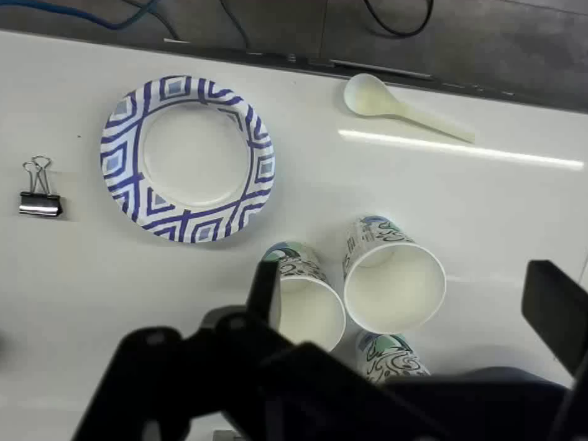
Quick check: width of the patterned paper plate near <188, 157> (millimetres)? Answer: 150 mm
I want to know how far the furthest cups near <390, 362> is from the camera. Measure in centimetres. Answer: Approximately 44.9 cm.
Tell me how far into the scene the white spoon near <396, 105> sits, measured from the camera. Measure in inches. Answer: Maybe 17.2 in.
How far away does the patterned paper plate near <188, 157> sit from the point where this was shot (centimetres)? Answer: 43.7 cm or so.
